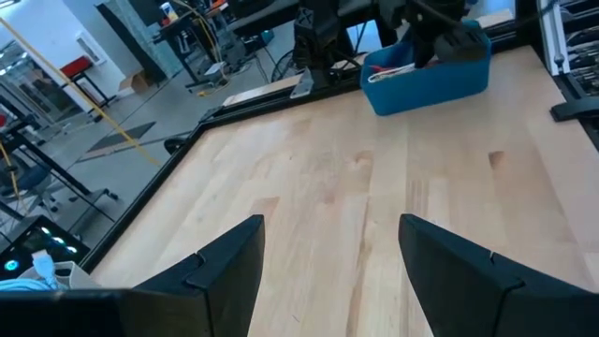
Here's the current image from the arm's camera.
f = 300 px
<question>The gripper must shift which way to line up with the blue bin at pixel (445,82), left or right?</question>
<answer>Right</answer>
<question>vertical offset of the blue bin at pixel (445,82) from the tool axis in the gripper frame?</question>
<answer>Up 28 millimetres</answer>
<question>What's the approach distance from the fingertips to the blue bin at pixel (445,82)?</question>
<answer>366 millimetres</answer>
